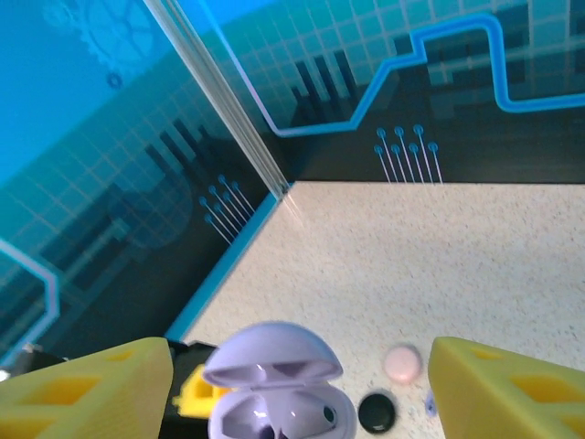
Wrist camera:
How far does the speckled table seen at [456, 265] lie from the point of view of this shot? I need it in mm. ~560 mm
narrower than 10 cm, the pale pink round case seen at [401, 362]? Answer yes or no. yes
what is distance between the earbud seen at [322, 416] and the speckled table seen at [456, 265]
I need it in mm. ~511 mm
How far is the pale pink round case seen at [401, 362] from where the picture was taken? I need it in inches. ~18.7 in
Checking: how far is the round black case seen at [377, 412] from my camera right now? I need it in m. ~0.447 m
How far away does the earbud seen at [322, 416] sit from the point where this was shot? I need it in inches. ~4.4 in
